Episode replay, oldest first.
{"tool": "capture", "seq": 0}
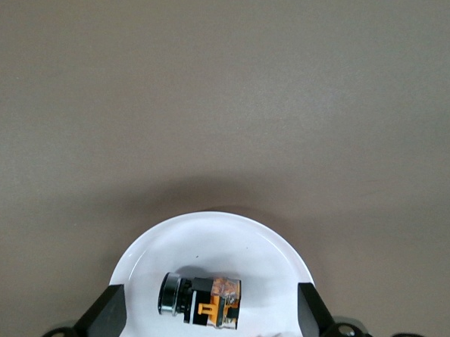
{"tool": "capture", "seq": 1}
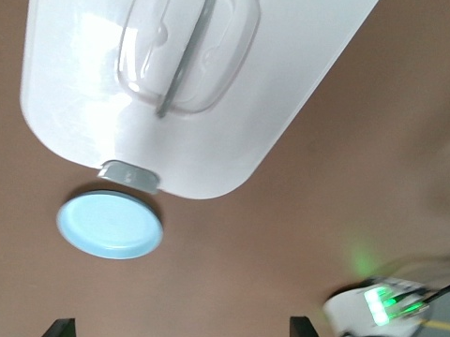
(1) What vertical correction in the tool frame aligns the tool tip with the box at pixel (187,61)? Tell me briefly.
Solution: Target offset 15.2 centimetres up.
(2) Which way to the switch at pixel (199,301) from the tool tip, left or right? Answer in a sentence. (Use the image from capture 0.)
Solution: The answer is left.
